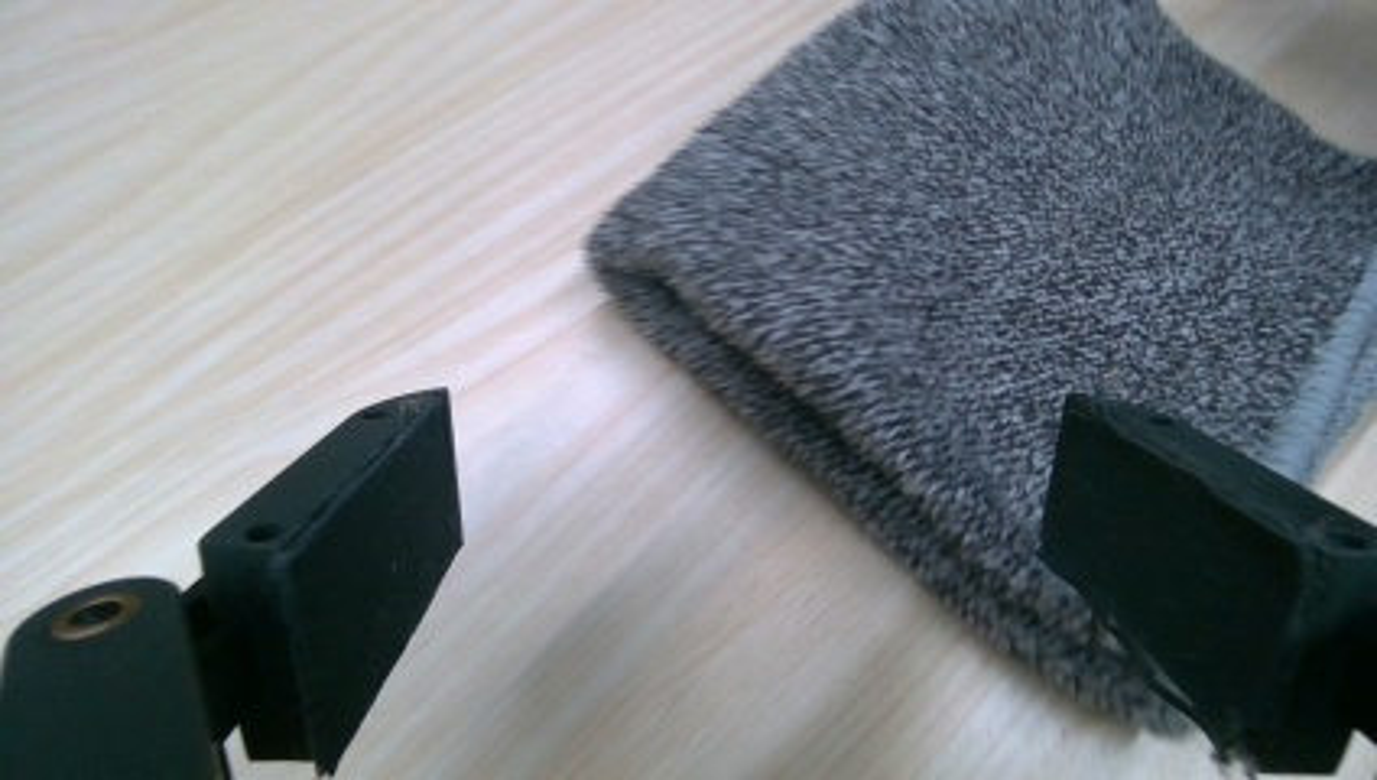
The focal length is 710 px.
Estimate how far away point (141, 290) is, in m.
0.16
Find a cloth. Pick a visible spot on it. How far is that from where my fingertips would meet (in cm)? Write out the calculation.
Where the fingertips would meet: at (748, 437), depth ~ 11.4 cm
Cloth: at (1001, 216), depth ~ 14.5 cm
Ahead = object depth - fingertip depth = 14.5 - 11.4 = 3.1 cm
Right of the fingertips ~ 5.5 cm
Down from the fingertips ~ -4.3 cm
Straight-line distance = sqrt(ahead**2 + right**2 + down**2) = sqrt(3.1**2 + 5.5**2 + (-4.3)**2) = 7.6 cm
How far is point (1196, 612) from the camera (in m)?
0.07
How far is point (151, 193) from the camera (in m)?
0.17
